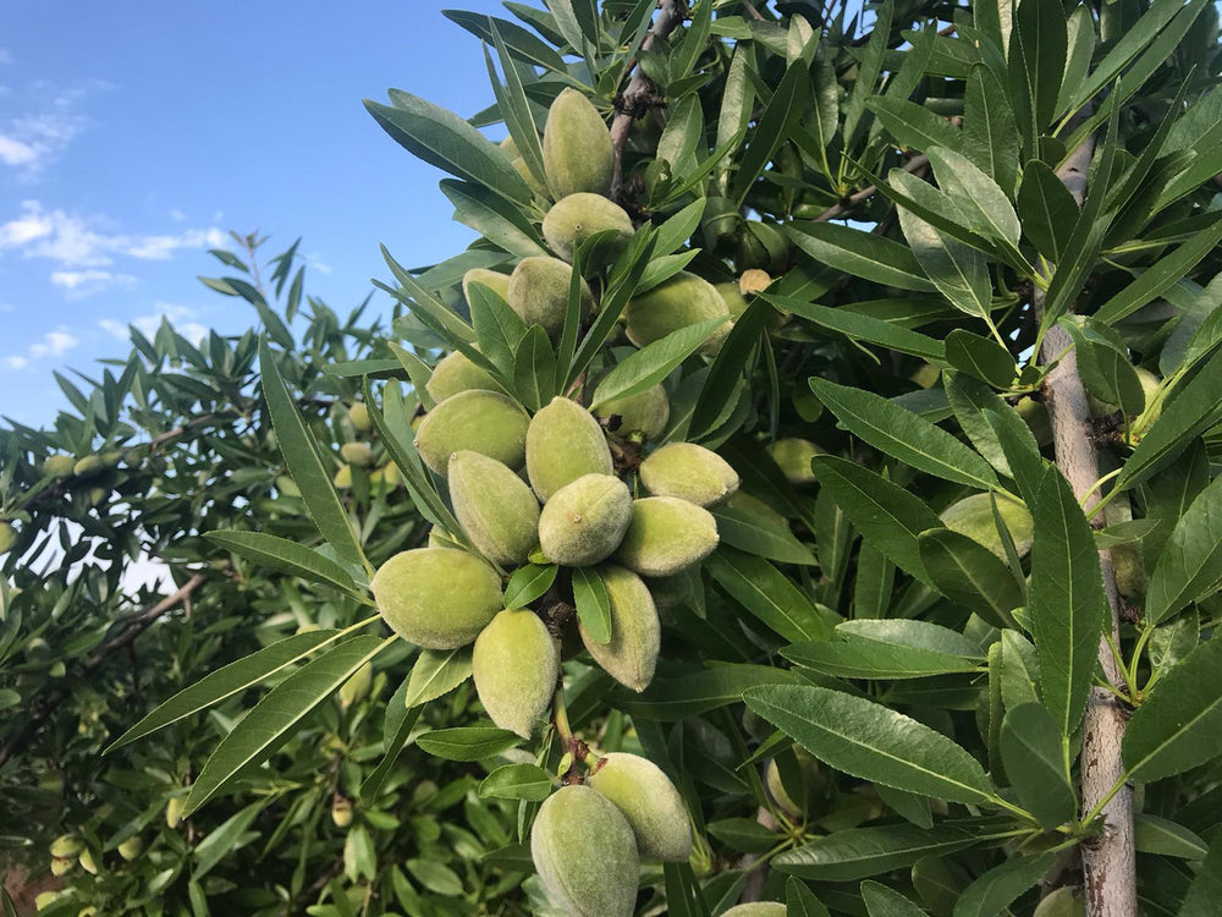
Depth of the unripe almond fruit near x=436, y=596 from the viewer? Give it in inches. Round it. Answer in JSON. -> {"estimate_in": 13}
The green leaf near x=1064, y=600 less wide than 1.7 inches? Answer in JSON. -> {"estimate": true}
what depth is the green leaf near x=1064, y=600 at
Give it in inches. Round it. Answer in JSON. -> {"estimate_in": 11}
